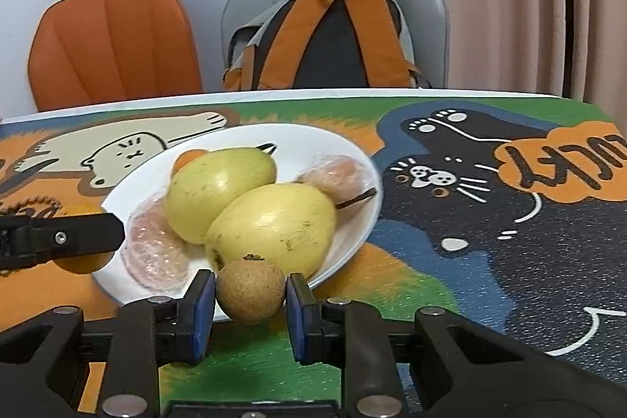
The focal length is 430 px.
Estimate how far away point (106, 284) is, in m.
0.248
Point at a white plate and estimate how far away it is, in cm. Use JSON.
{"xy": [300, 146], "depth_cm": 34.5}
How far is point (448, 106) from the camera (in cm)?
41.0
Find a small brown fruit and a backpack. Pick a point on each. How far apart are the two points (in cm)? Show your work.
Small brown fruit: at (251, 285), depth ≈ 13.2 cm
Backpack: at (316, 40), depth ≈ 72.2 cm
Difference across the image ≈ 28.9 cm
Depth difference = 72.2 − 13.2 = 59.0 cm
Total distance = √(difference across the image² + depth difference²) = √(28.9² + 59.0²) = 65.7 cm
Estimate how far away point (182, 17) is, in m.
1.025
